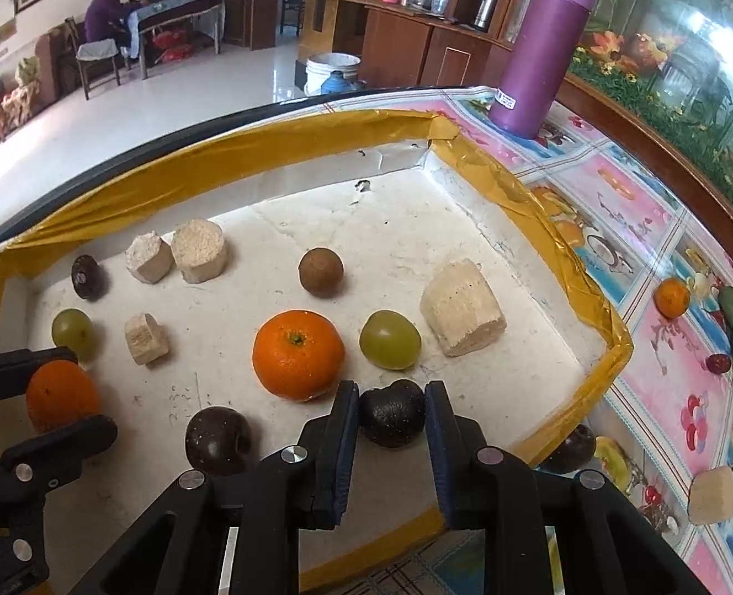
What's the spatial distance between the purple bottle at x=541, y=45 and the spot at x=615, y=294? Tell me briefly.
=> Just about 25.3 centimetres.
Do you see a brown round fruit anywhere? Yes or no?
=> Yes
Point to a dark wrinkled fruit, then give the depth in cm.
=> x=393, y=414, 11.3 centimetres
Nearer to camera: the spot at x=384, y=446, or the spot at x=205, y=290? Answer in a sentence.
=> The spot at x=384, y=446 is nearer.
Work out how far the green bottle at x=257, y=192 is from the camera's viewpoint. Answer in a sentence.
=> I don't see the green bottle anywhere in the frame.
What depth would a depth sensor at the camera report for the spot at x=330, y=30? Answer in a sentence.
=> The camera is 150.7 centimetres from the spot at x=330, y=30.
